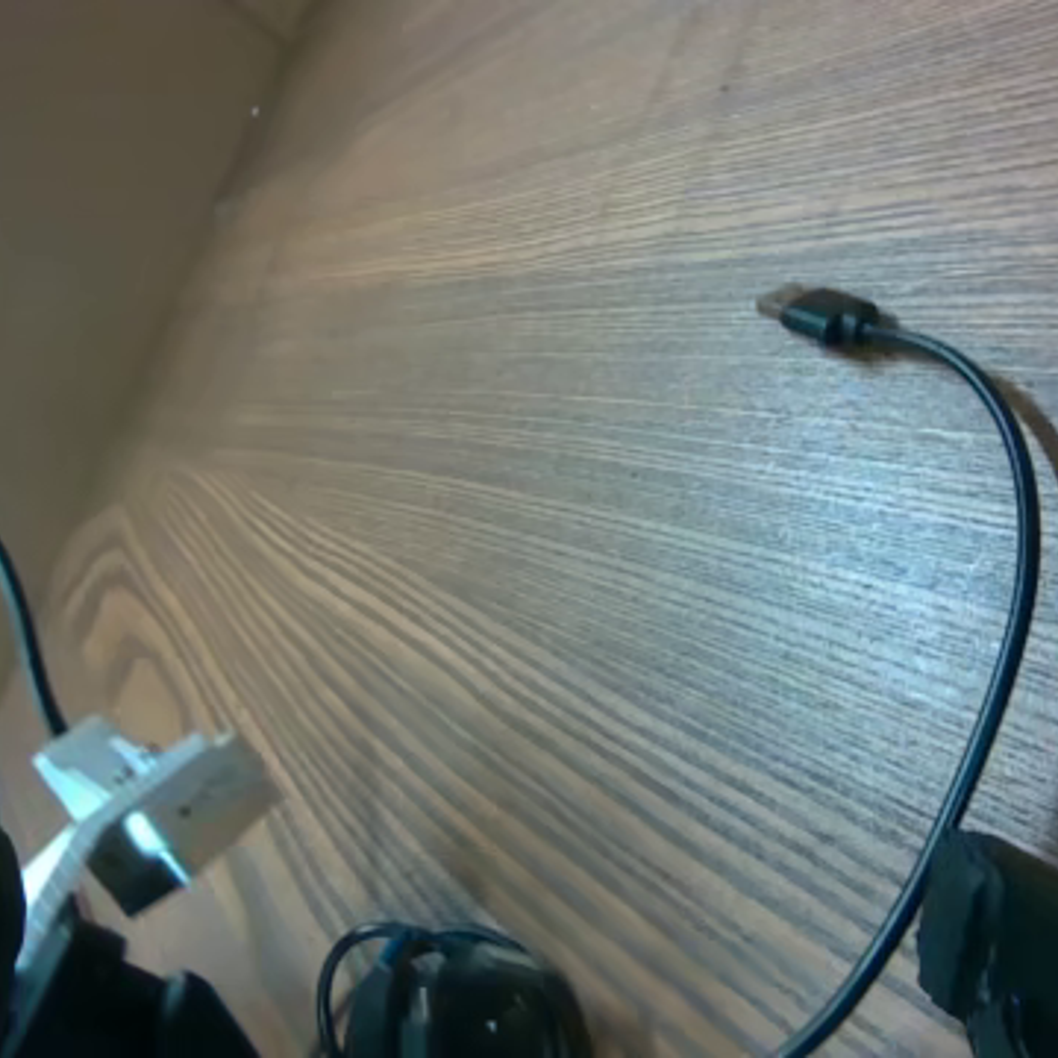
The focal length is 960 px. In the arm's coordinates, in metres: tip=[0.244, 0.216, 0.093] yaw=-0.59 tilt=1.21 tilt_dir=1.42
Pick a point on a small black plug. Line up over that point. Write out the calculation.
Small black plug: pixel (833, 318)
Spot straight below the gripper: (987, 981)
Error right in the picture ≈ 0.006 m, ignoring height (the point only appears left of the landing spot because of the viewpoint)
Error up in the picture ≈ 0.142 m
Picture right, in the arm's axes = (cos(yaw), sin(yaw)) = (cos(-0.59), sin(-0.59)) = (0.831, -0.556)
Picture up, in the arm's axes = (-sin(yaw), cos(yaw)) = (0.556, 0.831)
Move = error right × picture right + error up × picture up = 0.006 × (0.831, -0.556) + 0.142 × (0.556, 0.831) = (0.084, 0.115) m
Goal = tip + move = (0.244, 0.216) + (0.084, 0.115) = (0.328, 0.331) m
Distance to move = √(0.084² + 0.115²) = 0.142 m
Lined up to begin with (within 0.02 m)? 0.142 ≥ 0.02, so no
